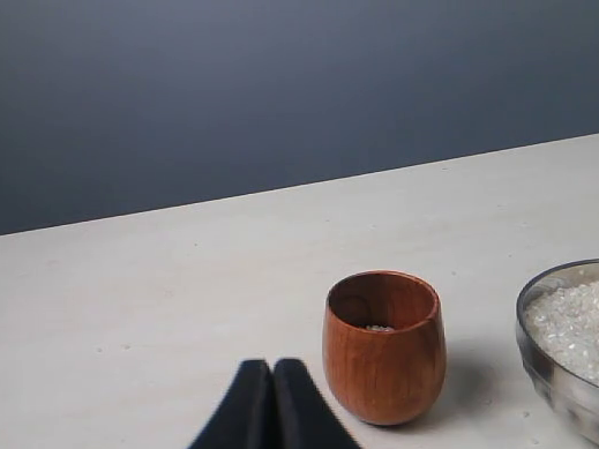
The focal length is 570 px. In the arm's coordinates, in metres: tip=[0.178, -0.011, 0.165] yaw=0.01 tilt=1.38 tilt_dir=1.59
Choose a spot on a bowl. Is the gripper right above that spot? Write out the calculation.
Bowl: pixel (573, 391)
Going straight down, the gripper lands: below the picture
Gap right in the picture ~ 0.145 m
Gap up in the picture ~ 0.127 m
Picture right, in the arm's axes = (cos(yaw), sin(yaw)) = (cos(0.01), sin(0.01)) = (1.000, 0.010)
Picture up, in the arm's axes = (-sin(yaw), cos(yaw)) = (-0.010, 1.000)
Move = gap right * picture right + gap up * picture up = 0.145 * (1.000, 0.010) + 0.127 * (-0.010, 1.000) = (0.144, 0.128) m
Target = tip + move = (0.178, -0.011) + (0.144, 0.128) = (0.322, 0.117) m
Length of the move = sqrt(0.144**2 + 0.128**2) = 0.193 m
Lined up (within 0.02 m)? 0.193 >= 0.02, so no
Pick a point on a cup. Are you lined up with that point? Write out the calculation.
Cup: pixel (382, 348)
Going straight down, the gripper lands: below the picture
Gap right in the picture ~ 0.055 m
Gap up in the picture ~ 0.156 m
Picture right, in the arm's axes = (cos(yaw), sin(yaw)) = (cos(0.01), sin(0.01)) = (1.000, 0.010)
Picture up, in the arm's axes = (-sin(yaw), cos(yaw)) = (-0.010, 1.000)
Move = gap right * picture right + gap up * picture up = 0.055 * (1.000, 0.010) + 0.156 * (-0.010, 1.000) = (0.053, 0.157) m
Target = tip + move = (0.178, -0.011) + (0.053, 0.157) = (0.231, 0.146) m
Length of the move = sqrt(0.053**2 + 0.157**2) = 0.166 m
Lined up (within 0.02 m)? 0.166 >= 0.02, so no
